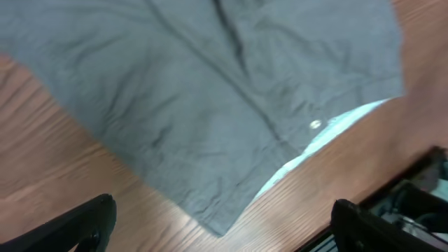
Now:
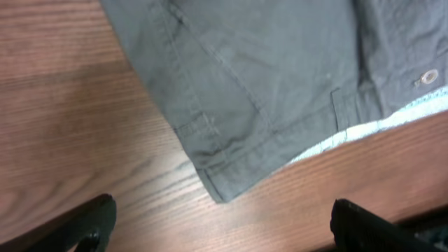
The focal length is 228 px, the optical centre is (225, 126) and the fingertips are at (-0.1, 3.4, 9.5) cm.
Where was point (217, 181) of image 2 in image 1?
[213, 225]
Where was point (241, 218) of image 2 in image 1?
[239, 241]
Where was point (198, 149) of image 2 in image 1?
[195, 211]
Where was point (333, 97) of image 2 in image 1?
[265, 153]
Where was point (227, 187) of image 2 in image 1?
[220, 227]
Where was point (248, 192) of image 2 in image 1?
[235, 224]
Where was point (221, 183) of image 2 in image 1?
[215, 225]
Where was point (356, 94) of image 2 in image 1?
[278, 146]
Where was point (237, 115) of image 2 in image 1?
[210, 183]
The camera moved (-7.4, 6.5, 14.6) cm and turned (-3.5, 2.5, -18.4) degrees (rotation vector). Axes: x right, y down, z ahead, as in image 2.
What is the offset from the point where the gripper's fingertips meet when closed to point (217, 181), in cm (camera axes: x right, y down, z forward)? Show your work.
Match in image 1: (213, 225)
Lens distortion: small
With the camera's turn undone = (213, 225) rotated by (3.5, -2.5, 18.4) degrees = (176, 199)
Shift in x = 176 - 217 = -41 px
Pixels from centre = 176 - 225 = -49 px
Depth = (focal length × move right - pixels from centre × move ahead) / shift = (228 × (-7.4) - (-49) × 14.6) / (-41) = (-1687.2 - (-715.4)) / (-41) = -971.8 / (-41) = 23.7 cm
Right of the camera = (x - centre x) × depth / focal length = (217 - 225) × 23.7 / 228 = -0.8 cm
Down from the camera = (y - centre y) × depth / focal length = (181 - 126) × 23.7 / 228 = 5.7 cm
Offset = (right, down, depth) - fingertips = (-0.8, 5.7, 23.7) - (-0.1, 3.4, 9.5) = (-0.7, 2.3, 14.2) cm
Between the fingers? no
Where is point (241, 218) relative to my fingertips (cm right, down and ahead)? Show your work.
Match in image 1: (239, 241)
Lens distortion: small
With the camera's turn undone = (239, 241) rotated by (3.5, -2.5, 18.4) degrees = (195, 221)
Shift in x = 195 - 241 = -46 px
Pixels from centre = 195 - 225 = -30 px
Depth = (focal length × move right - pixels from centre × move ahead) / shift = (228 × (-7.4) - (-30) × 14.6) / (-46) = (-1687.2 - (-438)) / (-46) = -1249.2 / (-46) = 27.2 cm
Right of the camera = (x - centre x) × depth / focal length = (241 - 225) × 27.2 / 228 = 1.9 cm
Down from the camera = (y - centre y) × depth / focal length = (218 - 126) × 27.2 / 228 = 11.0 cm
Offset = (right, down, depth) - fingertips = (1.9, 11.0, 27.2) - (-0.1, 3.4, 9.5) = (2.0, 7.6, 17.7) cm
Between the fingers? no
